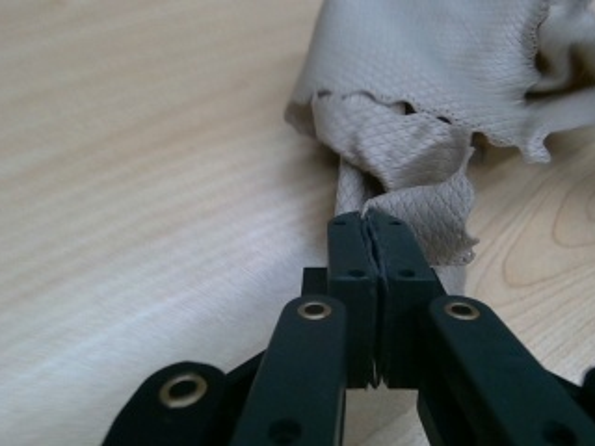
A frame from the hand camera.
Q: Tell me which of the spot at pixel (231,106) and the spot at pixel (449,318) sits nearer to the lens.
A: The spot at pixel (449,318).
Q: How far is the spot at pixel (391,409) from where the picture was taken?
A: 11.0 centimetres.
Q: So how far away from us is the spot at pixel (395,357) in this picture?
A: 7.5 centimetres.
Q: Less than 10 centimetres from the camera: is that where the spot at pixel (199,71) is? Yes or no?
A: No.
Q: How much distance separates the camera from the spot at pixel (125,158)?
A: 15.2 centimetres.
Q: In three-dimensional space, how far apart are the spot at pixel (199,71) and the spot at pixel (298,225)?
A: 9.0 centimetres.
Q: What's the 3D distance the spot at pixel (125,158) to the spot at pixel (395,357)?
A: 12.2 centimetres.
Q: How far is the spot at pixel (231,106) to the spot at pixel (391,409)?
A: 12.9 centimetres.
